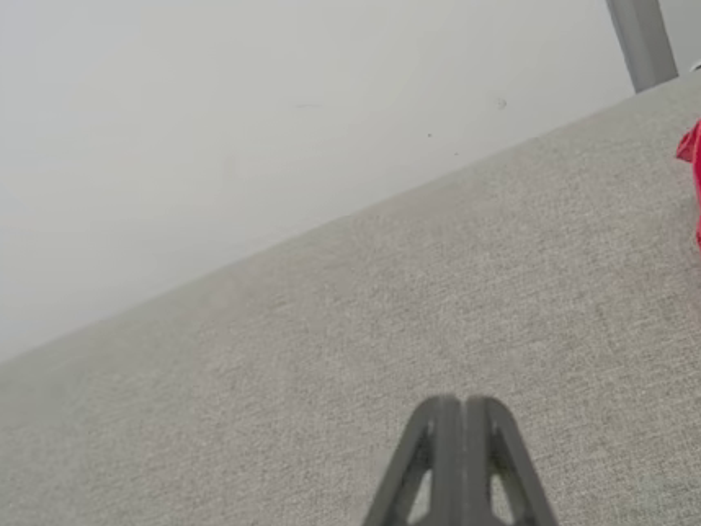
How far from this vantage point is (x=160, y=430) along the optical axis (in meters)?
0.35

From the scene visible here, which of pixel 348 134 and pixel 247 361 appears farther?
pixel 348 134

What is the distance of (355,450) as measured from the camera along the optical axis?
278 millimetres

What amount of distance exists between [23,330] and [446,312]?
2.000 ft

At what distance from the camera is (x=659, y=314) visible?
260mm

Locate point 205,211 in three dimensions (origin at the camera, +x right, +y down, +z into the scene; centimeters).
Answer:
(-12.6, -4.4, 73.2)

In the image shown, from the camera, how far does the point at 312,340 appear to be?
34.8cm

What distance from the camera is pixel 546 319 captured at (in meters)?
0.29

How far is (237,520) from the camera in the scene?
27.9 centimetres

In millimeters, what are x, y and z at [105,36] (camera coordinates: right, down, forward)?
(-188, -175, 655)

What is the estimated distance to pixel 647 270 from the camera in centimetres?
28.2

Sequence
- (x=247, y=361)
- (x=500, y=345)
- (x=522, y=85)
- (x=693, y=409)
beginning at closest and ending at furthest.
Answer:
(x=693, y=409) → (x=500, y=345) → (x=247, y=361) → (x=522, y=85)

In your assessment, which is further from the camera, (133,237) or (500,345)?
(133,237)

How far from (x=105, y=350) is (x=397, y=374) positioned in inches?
8.65

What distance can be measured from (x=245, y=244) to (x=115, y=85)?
0.563 feet

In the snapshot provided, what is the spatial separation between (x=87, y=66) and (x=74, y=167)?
94 millimetres

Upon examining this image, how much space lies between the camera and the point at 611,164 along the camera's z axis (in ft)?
1.19

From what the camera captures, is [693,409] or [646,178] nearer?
[693,409]

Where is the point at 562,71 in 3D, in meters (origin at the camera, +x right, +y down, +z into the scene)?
(0.169, -0.152, 0.631)

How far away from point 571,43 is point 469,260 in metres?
0.35

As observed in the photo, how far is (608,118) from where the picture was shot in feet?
1.36

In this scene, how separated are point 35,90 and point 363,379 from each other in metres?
0.49

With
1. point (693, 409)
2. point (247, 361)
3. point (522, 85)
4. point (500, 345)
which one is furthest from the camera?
point (522, 85)
